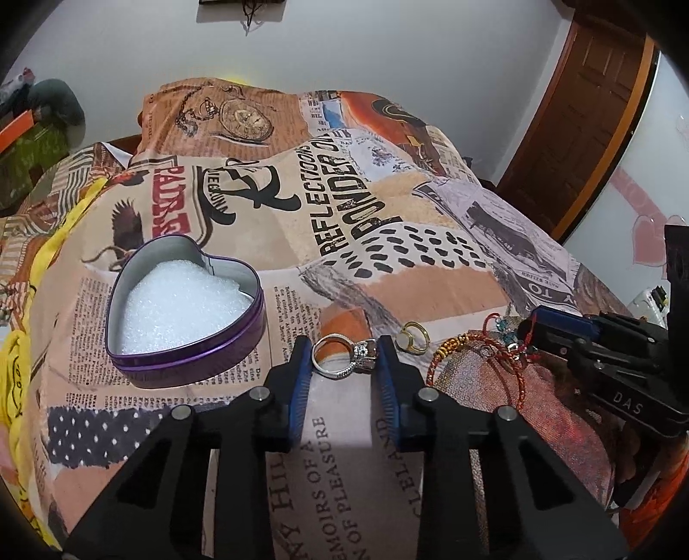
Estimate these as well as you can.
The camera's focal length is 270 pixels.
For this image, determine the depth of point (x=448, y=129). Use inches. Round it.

approximately 60 in

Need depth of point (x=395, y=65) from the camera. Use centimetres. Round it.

approximately 110 cm

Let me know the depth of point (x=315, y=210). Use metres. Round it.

approximately 0.25 m

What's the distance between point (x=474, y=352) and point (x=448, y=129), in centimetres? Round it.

approximately 186 cm

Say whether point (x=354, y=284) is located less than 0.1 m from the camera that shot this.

nope

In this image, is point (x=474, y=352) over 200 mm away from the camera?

nope

